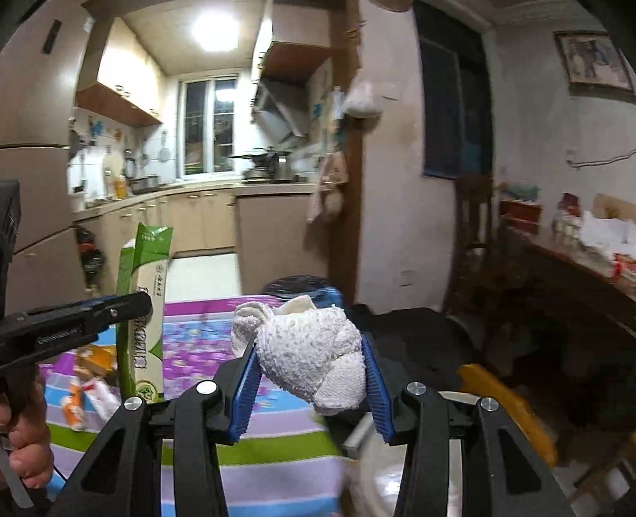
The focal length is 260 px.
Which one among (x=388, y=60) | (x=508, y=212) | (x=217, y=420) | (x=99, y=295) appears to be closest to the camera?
(x=217, y=420)

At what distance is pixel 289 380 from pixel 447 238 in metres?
1.52

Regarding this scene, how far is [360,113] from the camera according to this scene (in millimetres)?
974

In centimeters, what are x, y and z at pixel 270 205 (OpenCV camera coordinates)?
(-24.9, -27.8, 132.1)

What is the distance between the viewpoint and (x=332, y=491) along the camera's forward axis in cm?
21.2

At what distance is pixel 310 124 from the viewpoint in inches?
67.97

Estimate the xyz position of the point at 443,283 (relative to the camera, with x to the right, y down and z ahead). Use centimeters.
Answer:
(79.1, 14.9, 148.3)

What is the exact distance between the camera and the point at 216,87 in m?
2.56

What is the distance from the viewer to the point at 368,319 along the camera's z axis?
49.60 inches

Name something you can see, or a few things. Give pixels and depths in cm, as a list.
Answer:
- round white bin (375, 472): 23.3 cm
- crumpled white paper towel wad (312, 355): 10.1 cm

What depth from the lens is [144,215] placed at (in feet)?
5.57

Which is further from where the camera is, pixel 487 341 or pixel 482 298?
pixel 482 298

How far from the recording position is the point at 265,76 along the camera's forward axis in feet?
5.10

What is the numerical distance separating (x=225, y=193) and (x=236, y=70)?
67.53 inches

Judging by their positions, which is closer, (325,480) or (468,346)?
(325,480)

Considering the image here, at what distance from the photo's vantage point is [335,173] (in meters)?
1.15

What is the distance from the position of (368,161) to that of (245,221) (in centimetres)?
69.2

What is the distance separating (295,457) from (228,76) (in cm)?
361.3
